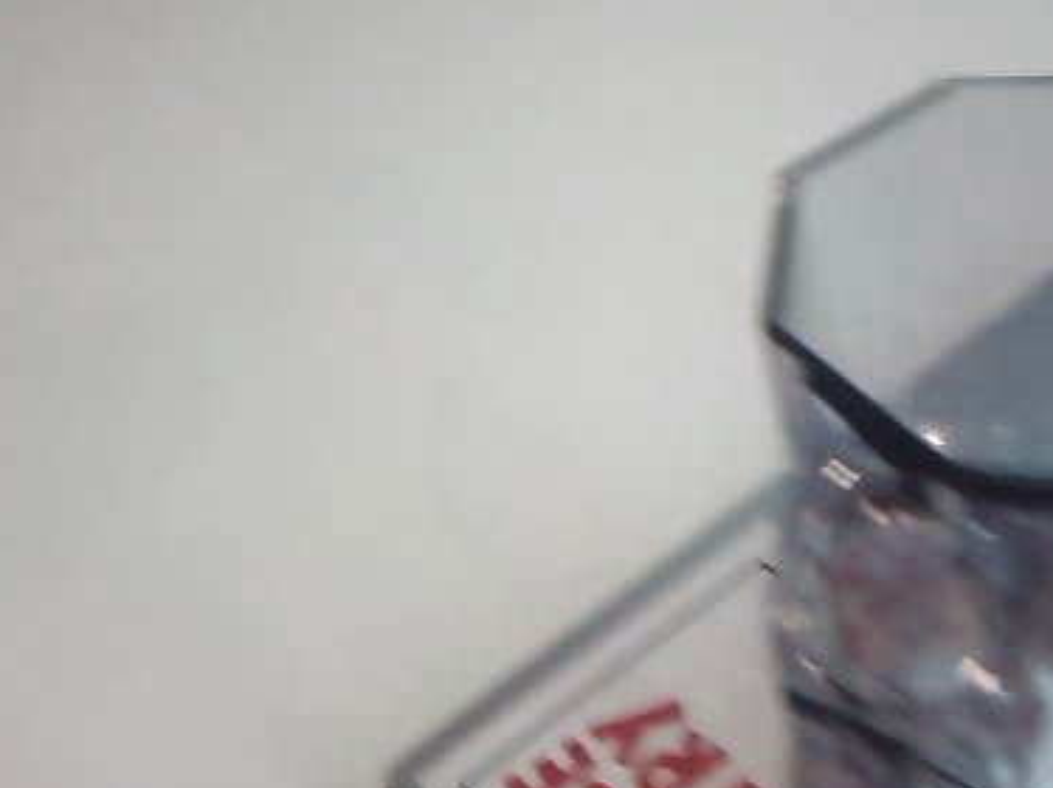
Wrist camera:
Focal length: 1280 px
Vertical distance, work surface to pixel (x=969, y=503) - 4.9 inches
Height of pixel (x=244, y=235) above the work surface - 0.0 inches
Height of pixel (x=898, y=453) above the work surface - 4.9 inches
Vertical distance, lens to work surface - 9.4 inches
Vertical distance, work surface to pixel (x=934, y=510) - 4.8 inches
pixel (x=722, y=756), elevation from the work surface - 0.8 inches
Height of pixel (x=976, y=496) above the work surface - 4.9 inches
